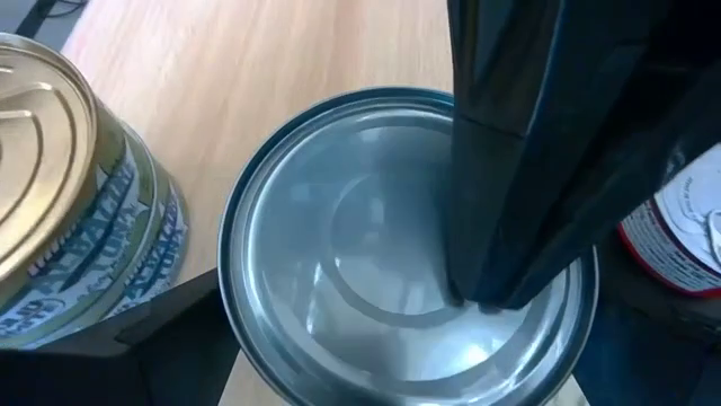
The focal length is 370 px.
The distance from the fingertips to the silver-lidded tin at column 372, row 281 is 2.9 centimetres.
